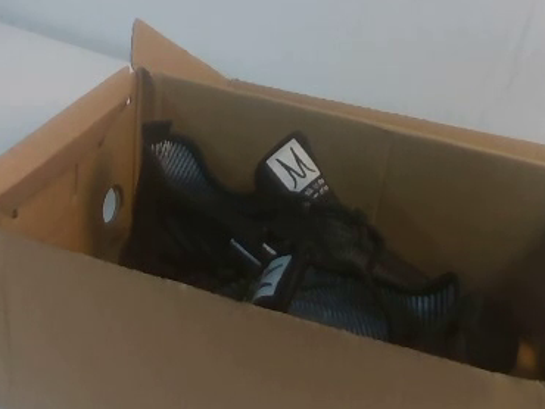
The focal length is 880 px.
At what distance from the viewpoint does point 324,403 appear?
39.2 cm

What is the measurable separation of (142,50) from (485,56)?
0.299 metres

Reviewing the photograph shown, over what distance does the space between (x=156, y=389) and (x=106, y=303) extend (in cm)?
5.3

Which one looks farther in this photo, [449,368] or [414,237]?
[414,237]

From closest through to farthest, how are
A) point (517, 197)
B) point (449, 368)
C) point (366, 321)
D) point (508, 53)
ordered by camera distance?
1. point (449, 368)
2. point (366, 321)
3. point (517, 197)
4. point (508, 53)

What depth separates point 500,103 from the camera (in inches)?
29.77

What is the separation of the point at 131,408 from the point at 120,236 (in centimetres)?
17.7

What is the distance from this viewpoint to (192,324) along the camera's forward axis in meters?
0.400

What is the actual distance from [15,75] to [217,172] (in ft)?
1.224

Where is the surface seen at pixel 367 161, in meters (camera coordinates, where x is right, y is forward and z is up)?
(0.061, 0.565, 0.028)

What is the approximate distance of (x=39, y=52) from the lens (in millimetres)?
947

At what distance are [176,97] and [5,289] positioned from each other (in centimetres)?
20.4

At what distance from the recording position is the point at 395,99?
80.4 cm

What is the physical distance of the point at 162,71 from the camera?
62.3 centimetres

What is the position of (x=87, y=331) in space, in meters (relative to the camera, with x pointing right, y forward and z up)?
(-0.090, 0.434, -0.062)

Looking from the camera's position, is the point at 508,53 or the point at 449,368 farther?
the point at 508,53

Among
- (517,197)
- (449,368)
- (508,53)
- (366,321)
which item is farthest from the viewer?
(508,53)

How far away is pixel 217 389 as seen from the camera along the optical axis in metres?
0.418

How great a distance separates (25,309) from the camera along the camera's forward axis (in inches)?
17.51

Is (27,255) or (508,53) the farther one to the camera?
(508,53)

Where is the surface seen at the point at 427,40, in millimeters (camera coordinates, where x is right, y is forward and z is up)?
(134, 761, 141)

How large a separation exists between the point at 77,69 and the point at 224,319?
0.582 metres

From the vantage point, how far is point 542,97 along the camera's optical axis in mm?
736
